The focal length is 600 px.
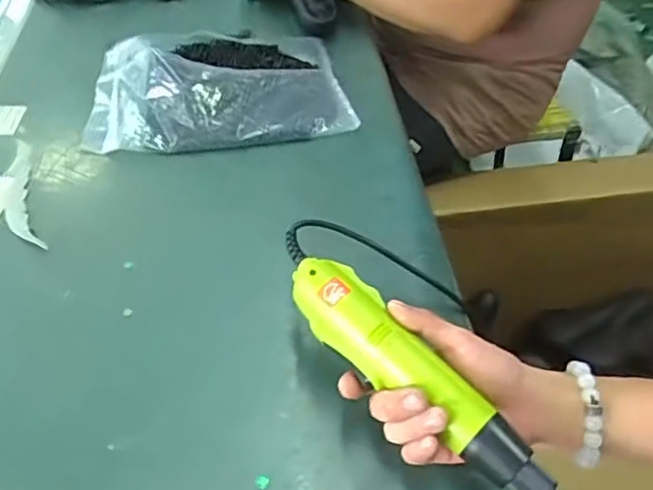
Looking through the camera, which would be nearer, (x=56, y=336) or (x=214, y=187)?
(x=56, y=336)

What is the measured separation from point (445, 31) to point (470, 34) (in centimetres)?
3.7

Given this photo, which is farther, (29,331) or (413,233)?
(413,233)

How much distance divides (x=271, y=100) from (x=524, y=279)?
23.53 inches

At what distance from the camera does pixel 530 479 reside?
37.9cm

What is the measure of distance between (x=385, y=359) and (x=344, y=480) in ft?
0.299

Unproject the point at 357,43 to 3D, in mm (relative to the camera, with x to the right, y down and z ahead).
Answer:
(45, -296, 876)

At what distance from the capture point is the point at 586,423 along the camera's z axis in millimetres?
415

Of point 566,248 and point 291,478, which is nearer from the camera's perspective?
point 291,478

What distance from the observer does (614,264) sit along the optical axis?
108.4 cm

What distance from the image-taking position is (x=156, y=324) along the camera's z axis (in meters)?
0.513

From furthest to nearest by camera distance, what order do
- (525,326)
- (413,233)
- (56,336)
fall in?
1. (525,326)
2. (413,233)
3. (56,336)

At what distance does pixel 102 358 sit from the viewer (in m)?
0.485

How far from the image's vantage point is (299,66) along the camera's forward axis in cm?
78.0

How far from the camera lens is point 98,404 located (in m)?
0.456

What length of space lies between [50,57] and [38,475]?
0.765 meters

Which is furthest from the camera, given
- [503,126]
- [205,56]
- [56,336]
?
[503,126]

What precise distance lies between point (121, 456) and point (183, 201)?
26.2cm

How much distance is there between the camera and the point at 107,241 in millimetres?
563

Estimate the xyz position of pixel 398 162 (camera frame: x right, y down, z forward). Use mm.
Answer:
(78, -89, 651)

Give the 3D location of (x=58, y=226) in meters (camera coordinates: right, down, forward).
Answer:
(-0.258, -0.018, 0.578)

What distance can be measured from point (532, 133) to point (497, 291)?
305mm

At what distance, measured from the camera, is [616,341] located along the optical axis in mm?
1182
